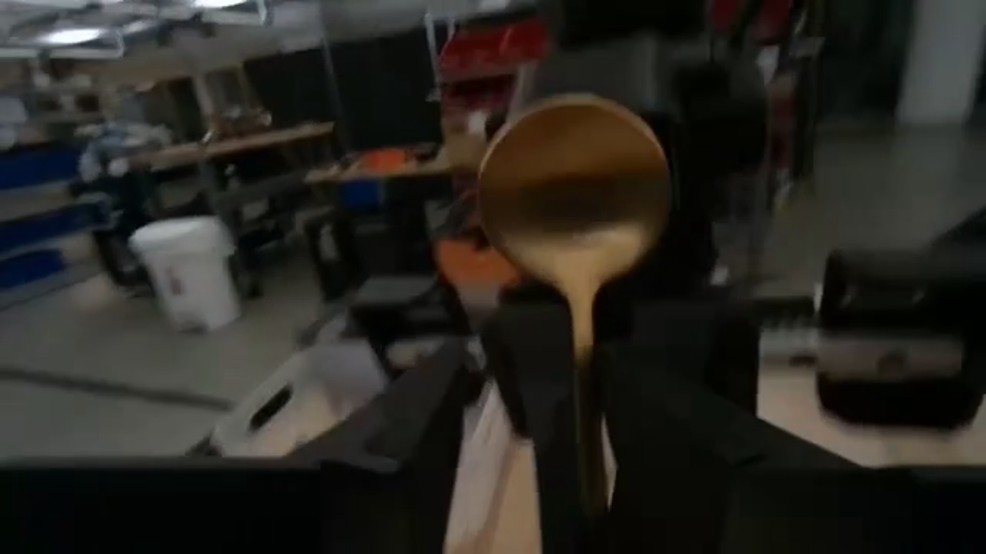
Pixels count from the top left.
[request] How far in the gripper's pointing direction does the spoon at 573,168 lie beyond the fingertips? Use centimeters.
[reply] 2.4 cm
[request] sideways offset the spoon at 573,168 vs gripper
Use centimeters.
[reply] right 0.8 cm
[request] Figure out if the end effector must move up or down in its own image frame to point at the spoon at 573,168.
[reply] up
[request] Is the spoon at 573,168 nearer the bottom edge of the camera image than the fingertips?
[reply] no
